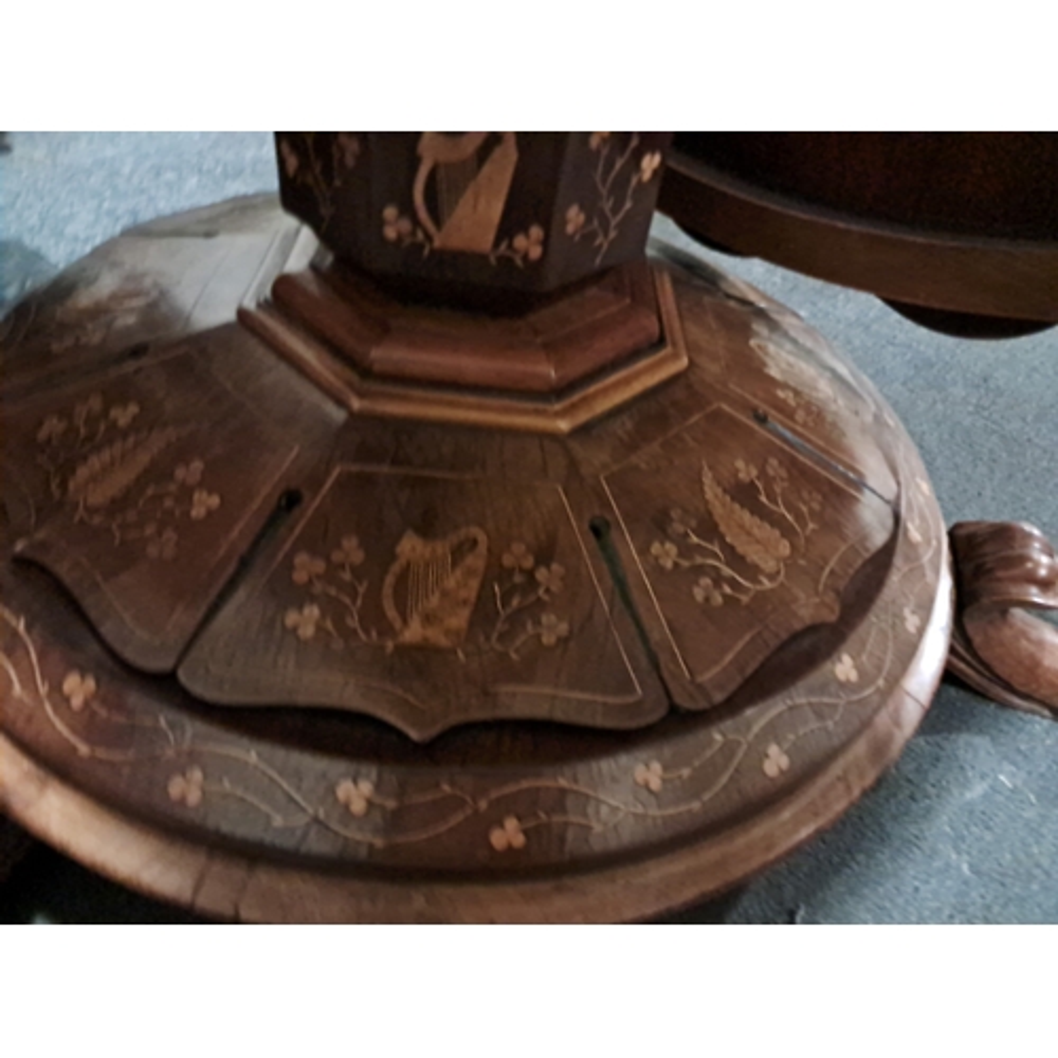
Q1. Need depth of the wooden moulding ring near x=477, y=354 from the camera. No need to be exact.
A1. Roughly 0.79 m from the viewpoint.

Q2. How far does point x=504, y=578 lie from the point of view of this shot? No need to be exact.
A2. 0.75 m.

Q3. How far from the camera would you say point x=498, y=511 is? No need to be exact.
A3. Looks like 0.76 m.

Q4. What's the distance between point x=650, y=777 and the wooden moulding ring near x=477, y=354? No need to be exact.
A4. It's about 0.24 m.

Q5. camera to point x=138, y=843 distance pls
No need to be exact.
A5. Roughly 0.71 m from the viewpoint.

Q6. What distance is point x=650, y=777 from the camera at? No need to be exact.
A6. About 0.73 m.

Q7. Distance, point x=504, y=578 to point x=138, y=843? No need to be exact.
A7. Somewhere around 0.22 m.

